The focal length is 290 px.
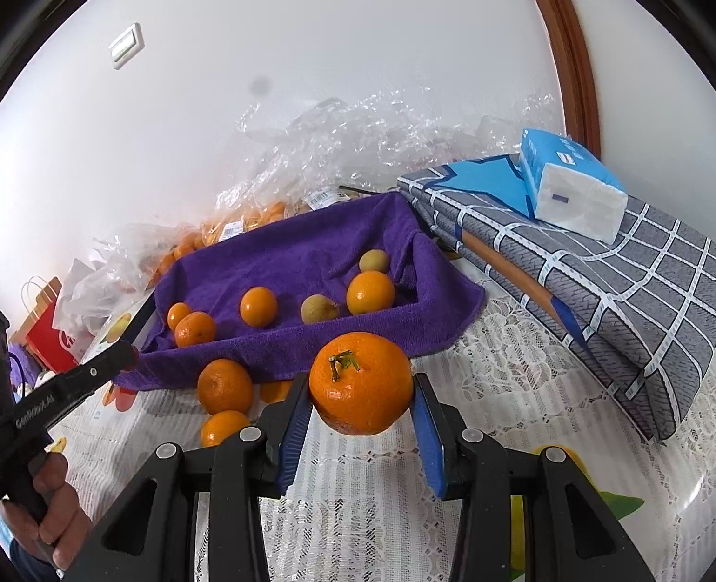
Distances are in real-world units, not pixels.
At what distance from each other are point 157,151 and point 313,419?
59.1 centimetres

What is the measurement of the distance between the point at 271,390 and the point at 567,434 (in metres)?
0.185

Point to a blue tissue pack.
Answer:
[572, 186]

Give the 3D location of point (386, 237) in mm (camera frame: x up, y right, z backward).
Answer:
(53, 28, -280)

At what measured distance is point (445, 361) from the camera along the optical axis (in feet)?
0.540

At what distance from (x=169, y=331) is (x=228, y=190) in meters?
0.299

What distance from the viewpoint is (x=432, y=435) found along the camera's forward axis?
0.077 metres

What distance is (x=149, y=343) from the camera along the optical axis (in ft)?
0.835

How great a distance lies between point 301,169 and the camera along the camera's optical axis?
41.9 centimetres

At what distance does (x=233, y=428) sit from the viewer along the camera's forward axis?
5.35 inches

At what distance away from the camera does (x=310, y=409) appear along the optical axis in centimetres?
10.4

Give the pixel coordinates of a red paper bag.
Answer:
[49,335]

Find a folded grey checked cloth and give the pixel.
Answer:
(612, 289)

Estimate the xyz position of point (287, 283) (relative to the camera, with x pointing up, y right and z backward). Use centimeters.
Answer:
(0.8, -7.0, -27.9)

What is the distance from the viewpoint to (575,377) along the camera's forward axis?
0.407ft

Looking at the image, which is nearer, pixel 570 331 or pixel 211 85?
pixel 570 331

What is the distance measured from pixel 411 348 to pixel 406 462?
0.068 metres

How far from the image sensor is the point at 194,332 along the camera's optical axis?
0.703 feet

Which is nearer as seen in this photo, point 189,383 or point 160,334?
point 189,383

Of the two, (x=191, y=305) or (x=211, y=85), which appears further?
(x=211, y=85)
